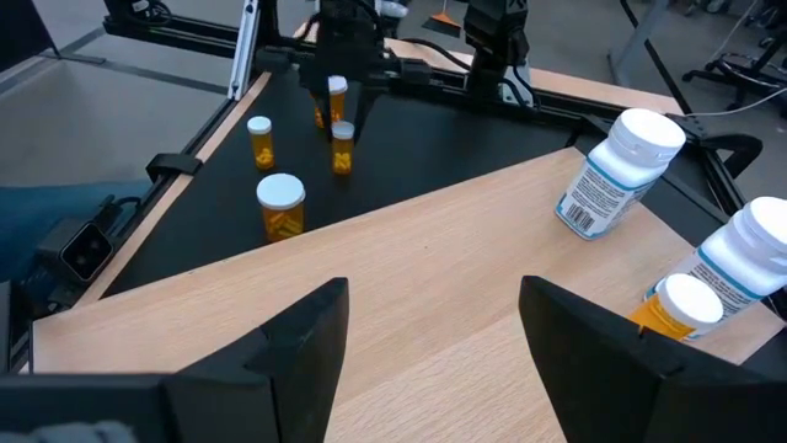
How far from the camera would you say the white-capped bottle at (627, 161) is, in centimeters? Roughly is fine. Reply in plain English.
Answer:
Along the camera's viewing axis, the white-capped bottle at (627, 161) is 24 cm out.
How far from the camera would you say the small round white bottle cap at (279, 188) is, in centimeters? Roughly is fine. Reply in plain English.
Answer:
Along the camera's viewing axis, the small round white bottle cap at (279, 188) is 39 cm out.
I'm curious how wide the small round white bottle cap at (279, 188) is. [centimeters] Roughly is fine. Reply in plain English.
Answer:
The small round white bottle cap at (279, 188) measures 5 cm across.
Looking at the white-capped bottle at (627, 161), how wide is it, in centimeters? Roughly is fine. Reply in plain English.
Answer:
The white-capped bottle at (627, 161) has a width of 4 cm.
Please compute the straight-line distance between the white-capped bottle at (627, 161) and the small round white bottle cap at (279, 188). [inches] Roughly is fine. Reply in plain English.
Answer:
From the white-capped bottle at (627, 161) to the small round white bottle cap at (279, 188) it is 12 in.
